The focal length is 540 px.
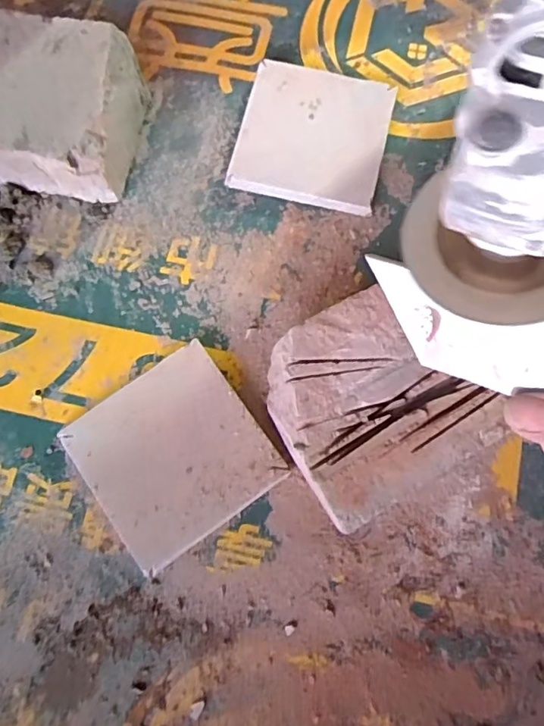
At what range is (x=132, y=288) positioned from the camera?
0.351 m

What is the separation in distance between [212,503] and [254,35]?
13.33 inches

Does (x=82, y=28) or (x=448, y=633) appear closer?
(x=448, y=633)

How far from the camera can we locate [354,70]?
386 millimetres

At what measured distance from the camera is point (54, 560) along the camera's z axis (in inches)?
12.16

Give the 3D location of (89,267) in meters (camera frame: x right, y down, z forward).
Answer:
(-0.120, -0.063, 0.355)

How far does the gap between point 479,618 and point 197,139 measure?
0.350 m

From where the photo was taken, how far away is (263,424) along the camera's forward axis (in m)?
0.325

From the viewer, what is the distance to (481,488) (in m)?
0.312

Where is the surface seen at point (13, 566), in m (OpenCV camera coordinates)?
(-0.147, 0.116, 0.308)

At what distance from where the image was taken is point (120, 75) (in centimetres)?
34.9

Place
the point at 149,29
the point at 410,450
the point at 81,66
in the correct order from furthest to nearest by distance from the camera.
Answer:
the point at 149,29 > the point at 81,66 > the point at 410,450

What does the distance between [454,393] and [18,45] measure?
344 mm

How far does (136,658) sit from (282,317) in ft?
0.695

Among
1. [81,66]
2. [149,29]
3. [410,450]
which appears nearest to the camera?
[410,450]

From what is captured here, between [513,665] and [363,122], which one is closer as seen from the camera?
[513,665]

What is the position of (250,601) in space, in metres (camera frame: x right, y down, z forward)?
(-0.012, 0.133, 0.301)

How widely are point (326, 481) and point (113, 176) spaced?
23.0cm

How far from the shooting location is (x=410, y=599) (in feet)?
0.979

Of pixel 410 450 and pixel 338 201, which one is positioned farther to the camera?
pixel 338 201

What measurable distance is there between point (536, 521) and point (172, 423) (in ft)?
0.712

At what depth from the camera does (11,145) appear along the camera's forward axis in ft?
1.067

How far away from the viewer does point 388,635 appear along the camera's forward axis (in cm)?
29.4
